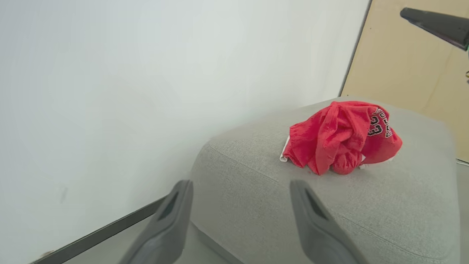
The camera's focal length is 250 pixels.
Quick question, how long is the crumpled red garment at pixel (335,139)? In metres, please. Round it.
0.20 metres
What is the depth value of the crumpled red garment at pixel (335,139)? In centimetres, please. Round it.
41 centimetres
